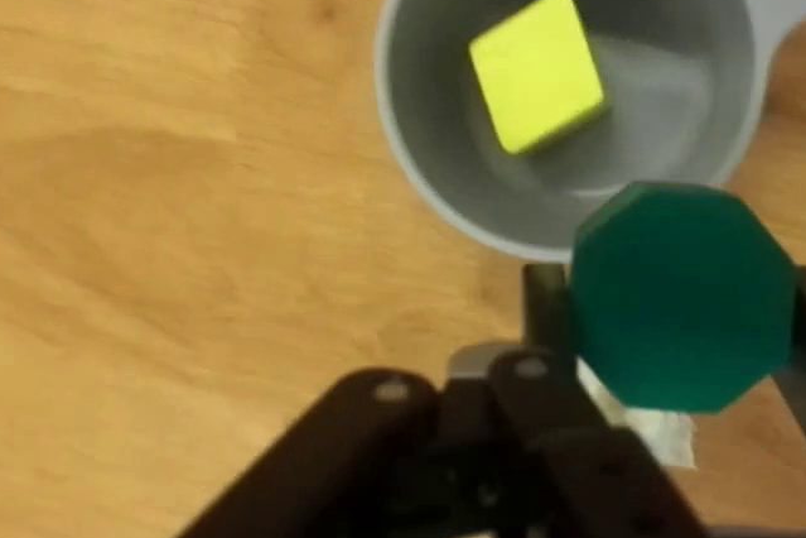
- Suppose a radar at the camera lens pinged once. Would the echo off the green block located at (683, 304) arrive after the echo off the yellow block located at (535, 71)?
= no
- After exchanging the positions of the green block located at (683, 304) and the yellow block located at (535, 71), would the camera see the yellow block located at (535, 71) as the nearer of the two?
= yes
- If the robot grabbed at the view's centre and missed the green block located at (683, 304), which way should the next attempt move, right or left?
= right
